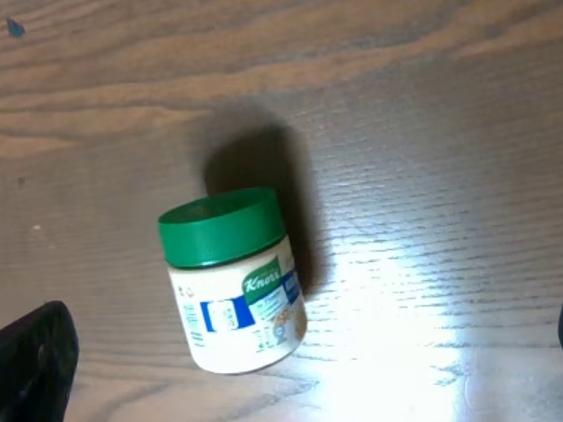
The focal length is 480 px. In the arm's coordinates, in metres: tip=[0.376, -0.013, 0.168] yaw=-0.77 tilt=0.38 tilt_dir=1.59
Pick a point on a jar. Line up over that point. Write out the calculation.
Jar: pixel (225, 243)
Where the gripper would land: (395, 171)
Offset right in the picture ≈ -0.073 m
Offset up in the picture ≈ -0.029 m
Picture right, in the arm's axes = (cos(yaw), sin(yaw)) = (cos(-0.77), sin(-0.77)) = (0.718, -0.696)
Picture up, in the arm's axes = (-sin(yaw), cos(yaw)) = (0.696, 0.718)
Move = offset right * picture right + offset up * picture up = -0.073 * (0.718, -0.696) + (-0.029) * (0.696, 0.718) = (-0.073, 0.030) m
Target = tip + move = (0.376, -0.013) + (-0.073, 0.030) = (0.303, 0.017) m
Length of the move = sqrt((-0.073)^2 + 0.030^2) = 0.079 m
Lined up before moving (within 0.02 m)? 0.079 >= 0.02, so no
